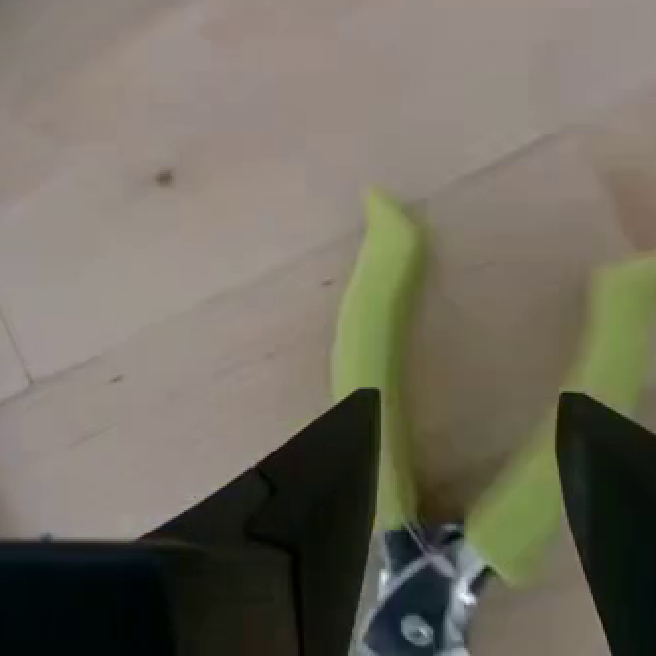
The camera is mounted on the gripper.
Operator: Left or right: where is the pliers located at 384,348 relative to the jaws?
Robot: Left.
